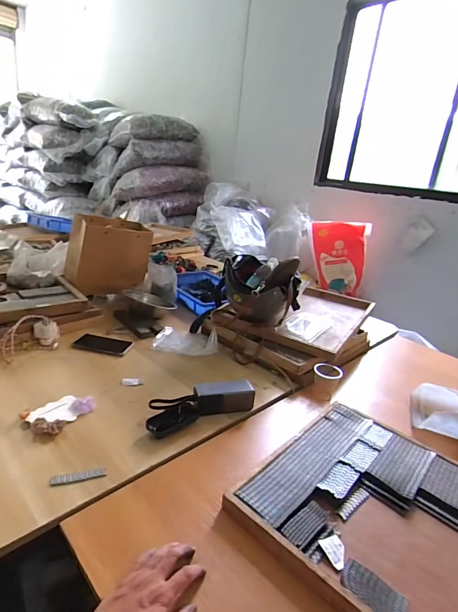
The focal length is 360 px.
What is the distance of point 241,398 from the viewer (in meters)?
0.797

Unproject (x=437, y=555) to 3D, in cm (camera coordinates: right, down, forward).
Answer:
(30.6, 36.6, 53.4)

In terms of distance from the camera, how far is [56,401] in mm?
755

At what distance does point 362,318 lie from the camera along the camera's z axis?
1145mm

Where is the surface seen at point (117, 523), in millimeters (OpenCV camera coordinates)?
(-165, 321, 539)

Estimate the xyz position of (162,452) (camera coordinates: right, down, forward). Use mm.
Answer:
(-123, 269, 669)

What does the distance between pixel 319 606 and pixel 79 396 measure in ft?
1.879

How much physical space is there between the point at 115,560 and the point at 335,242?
2.637m

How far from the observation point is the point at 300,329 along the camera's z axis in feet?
3.890

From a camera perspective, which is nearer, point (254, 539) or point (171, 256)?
point (254, 539)

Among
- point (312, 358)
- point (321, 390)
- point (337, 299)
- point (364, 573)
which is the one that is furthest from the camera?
point (337, 299)

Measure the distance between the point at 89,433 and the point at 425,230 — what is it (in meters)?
2.640

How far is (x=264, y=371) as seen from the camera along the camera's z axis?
3.287 feet

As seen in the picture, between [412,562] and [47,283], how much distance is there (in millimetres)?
1255

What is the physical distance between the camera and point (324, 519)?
1.834 ft

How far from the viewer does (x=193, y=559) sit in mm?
496

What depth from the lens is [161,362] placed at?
968 mm

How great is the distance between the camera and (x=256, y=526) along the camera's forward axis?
0.527 metres

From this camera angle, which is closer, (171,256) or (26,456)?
(26,456)

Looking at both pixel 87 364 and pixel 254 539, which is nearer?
pixel 254 539

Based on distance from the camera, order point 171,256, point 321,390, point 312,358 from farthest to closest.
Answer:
point 171,256 → point 312,358 → point 321,390

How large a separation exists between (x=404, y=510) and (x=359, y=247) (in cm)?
240.0

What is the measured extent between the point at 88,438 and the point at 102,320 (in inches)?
20.26
